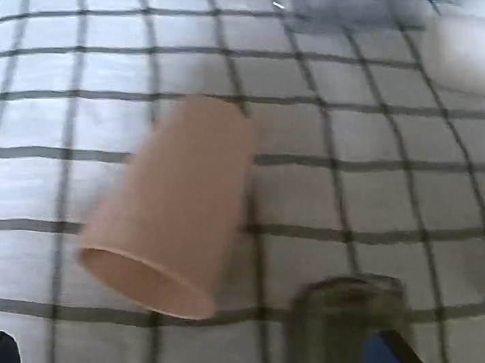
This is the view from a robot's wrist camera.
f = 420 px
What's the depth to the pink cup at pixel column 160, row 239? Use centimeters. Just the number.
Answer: 17.9
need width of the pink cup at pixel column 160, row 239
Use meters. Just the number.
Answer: 0.065
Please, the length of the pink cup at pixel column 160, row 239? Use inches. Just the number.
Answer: 4.7
